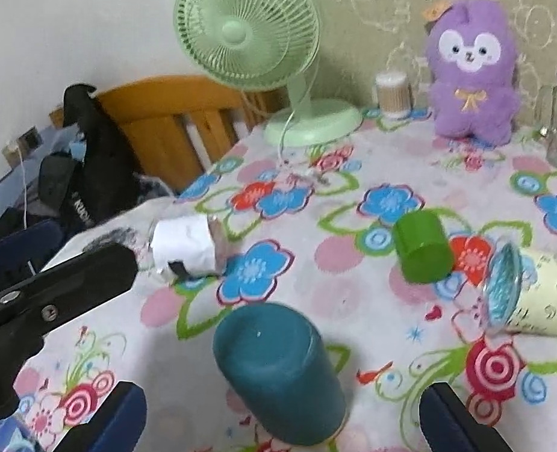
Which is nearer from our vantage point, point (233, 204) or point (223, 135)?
point (233, 204)

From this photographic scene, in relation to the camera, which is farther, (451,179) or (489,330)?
(451,179)

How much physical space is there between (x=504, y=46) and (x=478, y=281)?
0.353m

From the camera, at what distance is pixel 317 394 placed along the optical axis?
188 millimetres

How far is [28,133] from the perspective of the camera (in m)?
1.161

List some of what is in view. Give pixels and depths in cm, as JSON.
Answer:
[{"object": "green cup", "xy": [424, 247], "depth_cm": 29.2}, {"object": "pale yellow cup", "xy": [532, 298], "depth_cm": 21.1}]

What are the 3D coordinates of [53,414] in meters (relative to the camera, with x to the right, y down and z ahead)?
(-0.241, 0.188, 0.301)

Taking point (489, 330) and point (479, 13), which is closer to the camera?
point (489, 330)

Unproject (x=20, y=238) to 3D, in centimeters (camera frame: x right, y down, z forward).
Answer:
(-14.4, 0.1, 17.1)

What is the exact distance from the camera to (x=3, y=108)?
3.511 ft

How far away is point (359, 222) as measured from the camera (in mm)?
407

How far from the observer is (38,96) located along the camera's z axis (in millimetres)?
1185

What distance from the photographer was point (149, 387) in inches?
12.07

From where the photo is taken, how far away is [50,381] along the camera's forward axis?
34.0 cm

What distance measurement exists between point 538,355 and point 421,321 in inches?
4.21

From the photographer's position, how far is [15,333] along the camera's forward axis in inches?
3.04

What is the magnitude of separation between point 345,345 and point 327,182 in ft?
0.825

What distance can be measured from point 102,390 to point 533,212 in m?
0.503
